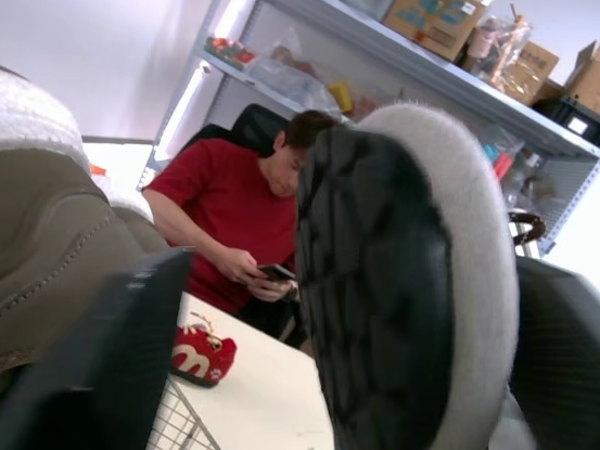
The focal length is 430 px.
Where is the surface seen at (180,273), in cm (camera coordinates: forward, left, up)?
(9.4, 2.6, -1.1)

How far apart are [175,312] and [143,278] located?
0.052 ft

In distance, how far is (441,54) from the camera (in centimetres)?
135.5

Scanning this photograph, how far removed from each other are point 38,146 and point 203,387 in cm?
50.8

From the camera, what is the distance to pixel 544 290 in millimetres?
71

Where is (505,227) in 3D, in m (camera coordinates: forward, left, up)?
(0.067, -0.032, 0.000)

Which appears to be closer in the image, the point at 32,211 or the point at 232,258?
the point at 32,211

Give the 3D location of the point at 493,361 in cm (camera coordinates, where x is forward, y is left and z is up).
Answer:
(6.6, -3.0, -2.1)

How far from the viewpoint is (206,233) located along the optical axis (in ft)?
3.455

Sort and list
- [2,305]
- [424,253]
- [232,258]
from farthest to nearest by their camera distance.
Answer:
1. [232,258]
2. [2,305]
3. [424,253]

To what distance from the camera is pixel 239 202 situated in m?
1.094

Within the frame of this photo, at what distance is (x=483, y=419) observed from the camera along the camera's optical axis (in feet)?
0.224

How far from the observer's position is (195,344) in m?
0.562

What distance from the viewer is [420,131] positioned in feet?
0.251

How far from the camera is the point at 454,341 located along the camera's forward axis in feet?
0.222

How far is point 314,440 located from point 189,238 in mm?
585

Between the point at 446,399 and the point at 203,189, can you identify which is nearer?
the point at 446,399

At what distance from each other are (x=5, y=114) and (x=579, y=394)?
15.8cm

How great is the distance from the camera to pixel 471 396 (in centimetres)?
6.7

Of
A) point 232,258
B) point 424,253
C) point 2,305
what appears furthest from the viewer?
point 232,258

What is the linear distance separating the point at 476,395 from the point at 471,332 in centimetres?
1.0

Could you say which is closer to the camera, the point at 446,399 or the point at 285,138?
the point at 446,399

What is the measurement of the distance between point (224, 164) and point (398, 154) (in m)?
1.069
